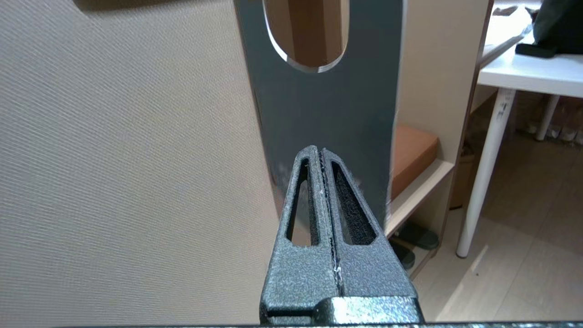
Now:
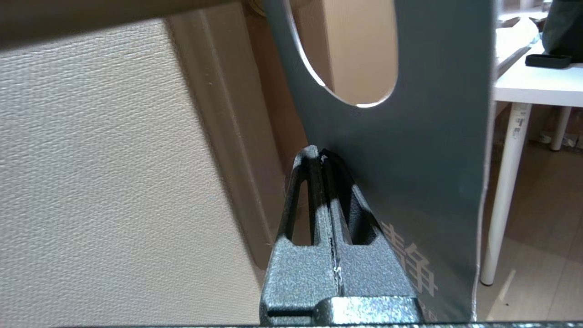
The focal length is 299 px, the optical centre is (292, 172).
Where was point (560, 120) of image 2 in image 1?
[547, 112]
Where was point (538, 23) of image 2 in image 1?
[533, 13]
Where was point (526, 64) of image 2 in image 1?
[516, 52]
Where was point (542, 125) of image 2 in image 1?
[529, 116]
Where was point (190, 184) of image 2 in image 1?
[233, 106]
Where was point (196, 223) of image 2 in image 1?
[235, 137]
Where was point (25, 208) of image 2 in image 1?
[139, 102]
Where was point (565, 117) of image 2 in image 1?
[551, 108]
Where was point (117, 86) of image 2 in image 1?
[196, 27]
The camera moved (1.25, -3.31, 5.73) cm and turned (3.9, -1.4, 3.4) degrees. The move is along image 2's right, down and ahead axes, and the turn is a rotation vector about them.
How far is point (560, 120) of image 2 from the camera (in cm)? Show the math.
In image 1: (547, 112)
Lens distortion: small
Corrected for the turn = (547, 112) rotated by (-3.9, 1.4, -3.4) degrees = (553, 117)
Shift in x = 553 - 560 = -7 px, too small to triangulate
Depth by eye ~ 140.8 cm
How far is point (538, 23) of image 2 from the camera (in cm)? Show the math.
In image 1: (533, 13)
Lens distortion: small
Corrected for the turn = (533, 13) rotated by (-3.9, 1.4, -3.4) degrees = (527, 22)
Shift in x = 527 - 538 = -11 px
Pixels from centre = 527 - 292 = 235 px
Depth = (focal length * move right - pixels from centre * move ahead) / shift = (299 * 1.25 - 235 * 5.73) / (-11) = (373.75 - 1346.55) / (-11) = -972.8 / (-11) = 88.4 cm
